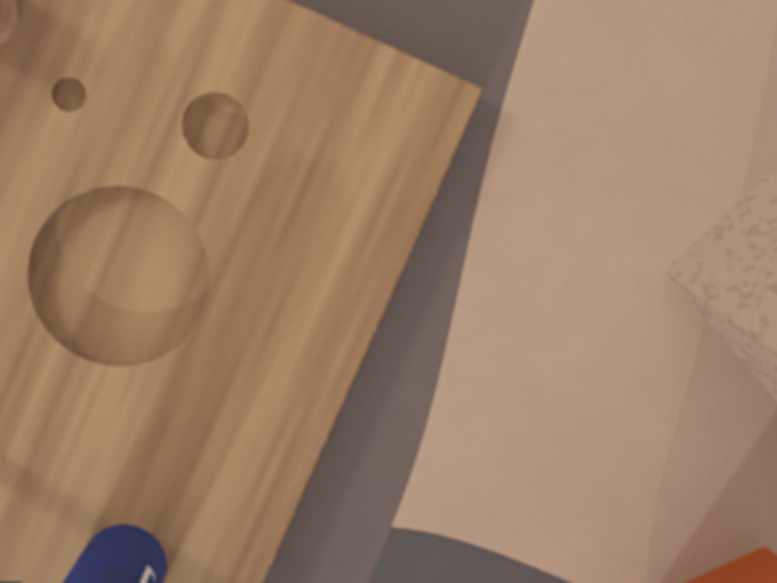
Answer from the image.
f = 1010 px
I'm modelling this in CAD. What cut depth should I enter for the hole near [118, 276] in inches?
~0.2 inches
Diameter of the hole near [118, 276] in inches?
~1.4 inches
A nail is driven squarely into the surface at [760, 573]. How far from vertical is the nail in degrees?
~90°
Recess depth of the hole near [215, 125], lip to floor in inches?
~0.2 inches
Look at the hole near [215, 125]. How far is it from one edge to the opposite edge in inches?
~0.5 inches
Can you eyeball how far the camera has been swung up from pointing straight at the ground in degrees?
~7°
